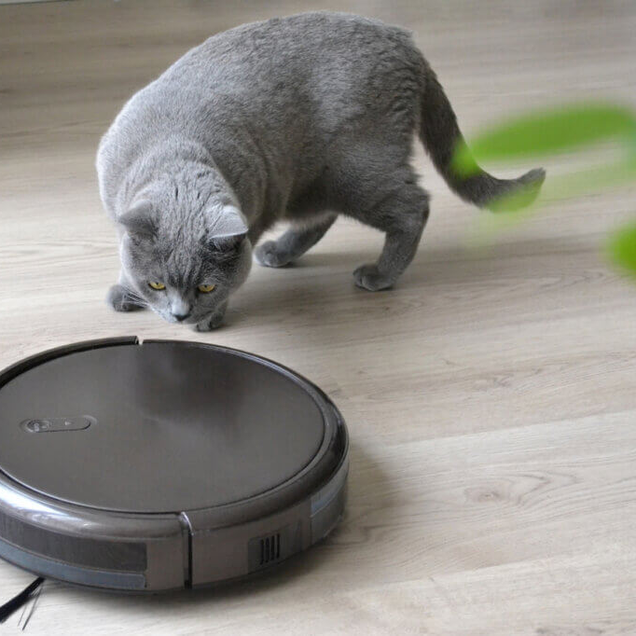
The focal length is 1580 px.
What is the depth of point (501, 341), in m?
1.560
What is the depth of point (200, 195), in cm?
142.6
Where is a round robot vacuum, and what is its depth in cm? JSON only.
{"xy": [146, 464], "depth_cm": 124.8}
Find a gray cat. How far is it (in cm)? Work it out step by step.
Pixel: (273, 158)
Endpoints: (117, 223), (441, 89)
Apparent span = √((441 - 117)² + (223 - 89)²) = 351 px
Real span ≈ 34.5 cm
Distance = focal length · real span / apparent span = 1580 · 34.5 / 351 = 155.3 cm
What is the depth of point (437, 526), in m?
1.306
